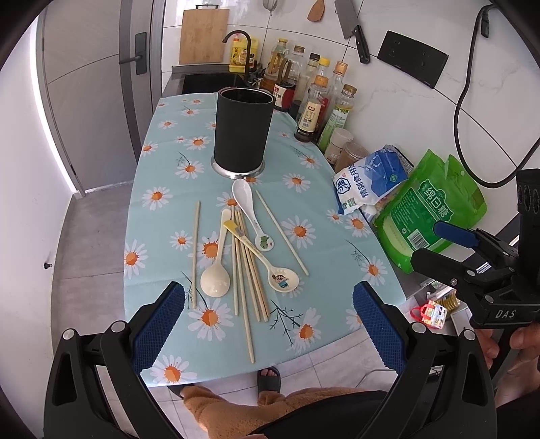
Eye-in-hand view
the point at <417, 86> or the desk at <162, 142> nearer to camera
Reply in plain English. I'd say the point at <417, 86>.
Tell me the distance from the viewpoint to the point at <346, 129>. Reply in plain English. Approximately 0.515 m.
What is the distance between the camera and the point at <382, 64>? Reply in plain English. It's 0.329 m away.
